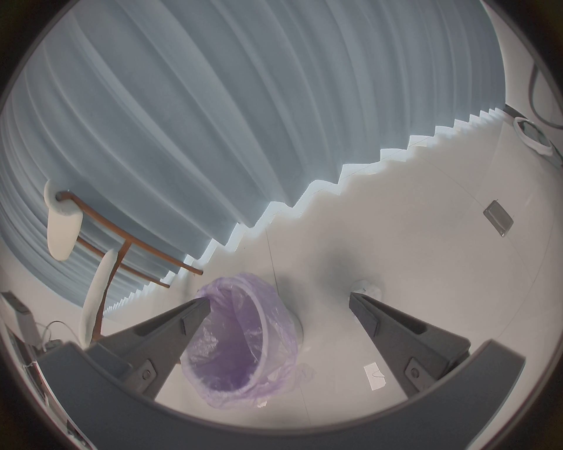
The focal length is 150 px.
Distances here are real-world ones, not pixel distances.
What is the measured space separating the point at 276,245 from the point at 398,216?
43.8 centimetres

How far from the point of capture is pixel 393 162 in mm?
523

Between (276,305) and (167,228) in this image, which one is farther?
(167,228)

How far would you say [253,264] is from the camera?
585 millimetres

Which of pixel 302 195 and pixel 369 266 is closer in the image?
pixel 369 266

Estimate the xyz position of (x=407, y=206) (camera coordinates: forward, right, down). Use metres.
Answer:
(0.409, 0.415, -0.062)

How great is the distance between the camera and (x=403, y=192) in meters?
0.438

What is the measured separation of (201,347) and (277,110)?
0.657 meters

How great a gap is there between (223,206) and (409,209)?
2.390ft

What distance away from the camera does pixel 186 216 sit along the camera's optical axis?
0.530 m

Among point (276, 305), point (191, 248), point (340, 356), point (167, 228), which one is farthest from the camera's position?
point (191, 248)

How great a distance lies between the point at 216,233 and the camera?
64.6 centimetres

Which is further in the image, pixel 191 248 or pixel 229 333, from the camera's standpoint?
pixel 191 248

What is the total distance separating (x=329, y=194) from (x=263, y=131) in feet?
1.146

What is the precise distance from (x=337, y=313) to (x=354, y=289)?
0.077 meters

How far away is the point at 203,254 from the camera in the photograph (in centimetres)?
75.2

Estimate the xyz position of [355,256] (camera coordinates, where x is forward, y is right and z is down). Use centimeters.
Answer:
(42.0, 22.1, 9.3)

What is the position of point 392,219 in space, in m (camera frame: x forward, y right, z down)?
(0.417, 0.353, -0.018)

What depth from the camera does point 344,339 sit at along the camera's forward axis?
31.2 cm

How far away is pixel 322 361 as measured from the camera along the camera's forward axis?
301 millimetres

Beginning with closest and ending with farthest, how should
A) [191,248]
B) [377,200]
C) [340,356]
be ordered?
1. [340,356]
2. [377,200]
3. [191,248]

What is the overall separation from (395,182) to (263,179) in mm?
508

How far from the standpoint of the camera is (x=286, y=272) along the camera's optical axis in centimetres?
49.8
